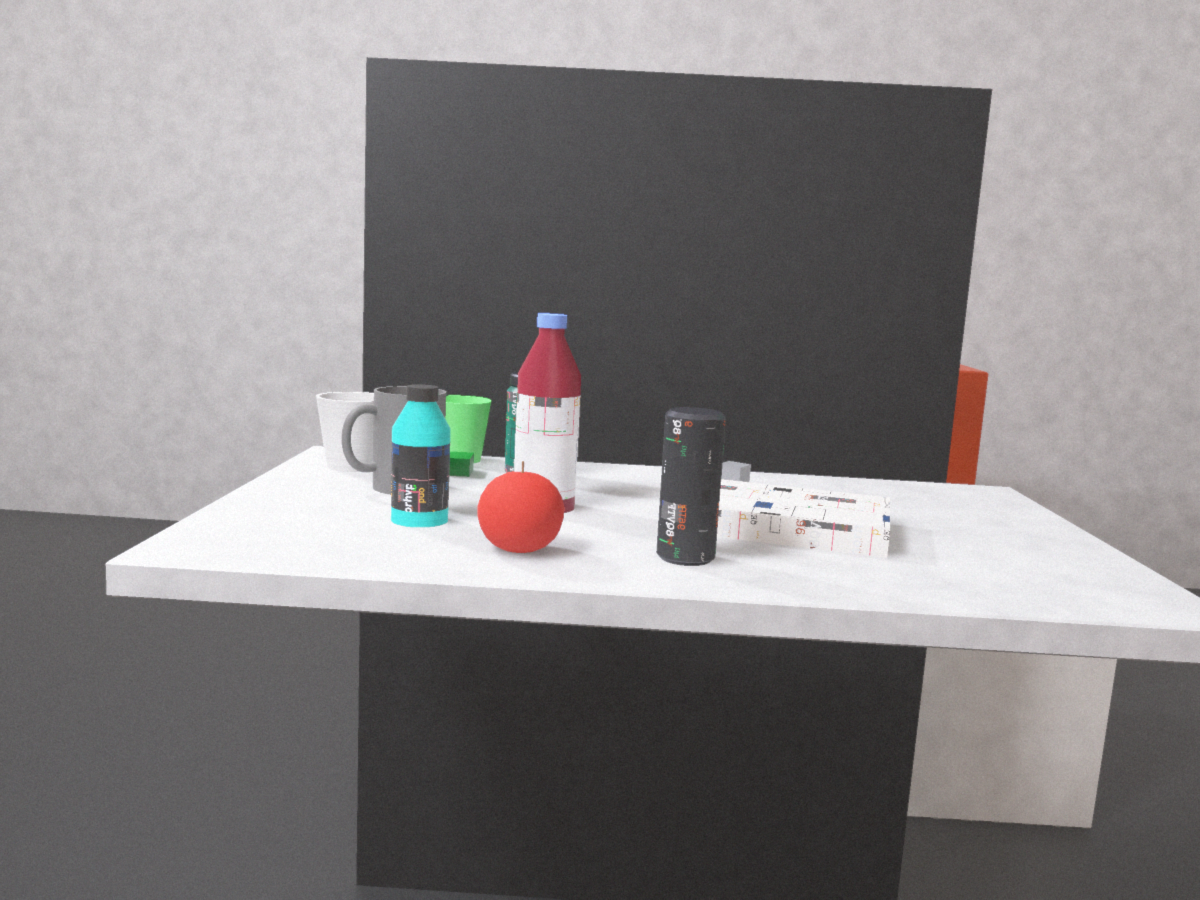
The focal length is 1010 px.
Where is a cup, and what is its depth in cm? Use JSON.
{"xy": [334, 425], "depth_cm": 117.6}
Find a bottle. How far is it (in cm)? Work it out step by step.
Location: (420, 461)
Opposite edges: (419, 527), (422, 385)
Apparent size = √((422 − 419)² + (527 − 385)²) = 142 px
Actual size ≈ 13.5 cm
Depth = focal length × actual size / apparent size = 1010 × 13.5 / 142 = 96.0 cm
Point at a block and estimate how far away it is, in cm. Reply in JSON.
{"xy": [461, 463], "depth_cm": 119.9}
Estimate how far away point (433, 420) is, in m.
0.957
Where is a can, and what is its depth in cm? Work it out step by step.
Location: (690, 485)
Opposite edges: (684, 565), (696, 408)
Apparent size = √((696 − 684)² + (565 − 408)²) = 157 px
Actual size ≈ 13.8 cm
Depth = focal length × actual size / apparent size = 1010 × 13.8 / 157 = 88.8 cm
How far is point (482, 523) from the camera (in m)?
0.883
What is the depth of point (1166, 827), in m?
2.111
